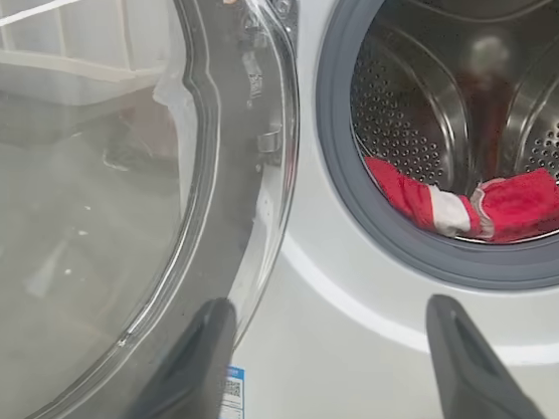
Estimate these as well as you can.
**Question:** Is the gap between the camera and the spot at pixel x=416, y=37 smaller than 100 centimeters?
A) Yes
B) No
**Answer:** A

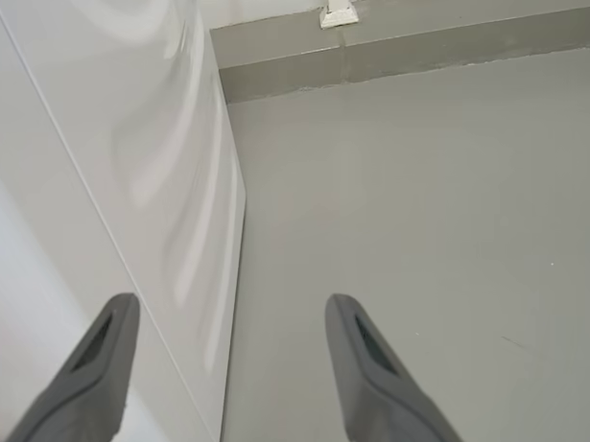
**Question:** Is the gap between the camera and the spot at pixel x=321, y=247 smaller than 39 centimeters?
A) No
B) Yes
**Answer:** A

